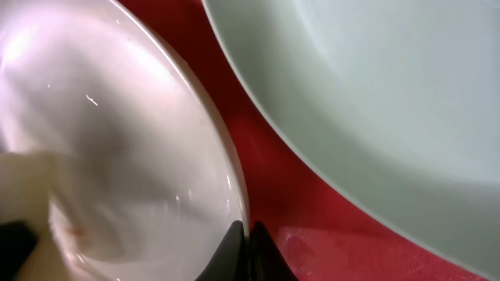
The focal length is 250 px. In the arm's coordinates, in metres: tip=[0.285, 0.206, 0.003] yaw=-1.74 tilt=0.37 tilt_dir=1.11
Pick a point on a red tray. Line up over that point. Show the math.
Red tray: pixel (313, 211)
Going straight down, the gripper lands at: (258, 213)
Error right in the image: about 0.022 m
Error up in the image: about 0.006 m
Image right, in the arm's axes = (cos(yaw), sin(yaw)) = (cos(-1.74), sin(-1.74)) = (-0.168, -0.986)
Image up, in the arm's axes = (-sin(yaw), cos(yaw)) = (0.986, -0.168)
Move = error right * image right + error up * image up = 0.022 * (-0.168, -0.986) + 0.006 * (0.986, -0.168) = (0.002, -0.023) m
New position = tip + move = (0.285, 0.206) + (0.002, -0.023) = (0.287, 0.183) m
Distance to move = sqrt(0.002^2 + (-0.023)^2) = 0.023 m
Lined up before the move (within 0.02 m)? 0.023 >= 0.02, so no
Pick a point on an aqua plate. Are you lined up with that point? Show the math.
Aqua plate: pixel (375, 86)
Going straight down, the gripper lands at: (258, 213)
Error right in the image: about 0.036 m
Error up in the image: about 0.055 m
Image right, in the arm's axes = (cos(yaw), sin(yaw)) = (cos(-1.74), sin(-1.74)) = (-0.168, -0.986)
Image up, in the arm's axes = (-sin(yaw), cos(yaw)) = (0.986, -0.168)
Move = error right * image right + error up * image up = 0.036 * (-0.168, -0.986) + 0.055 * (0.986, -0.168) = (0.048, -0.045) m
New position = tip + move = (0.285, 0.206) + (0.048, -0.045) = (0.333, 0.161) m
Distance to move = sqrt(0.048^2 + (-0.045)^2) = 0.066 m
Lined up (within 0.02 m)? 0.066 >= 0.02, so no
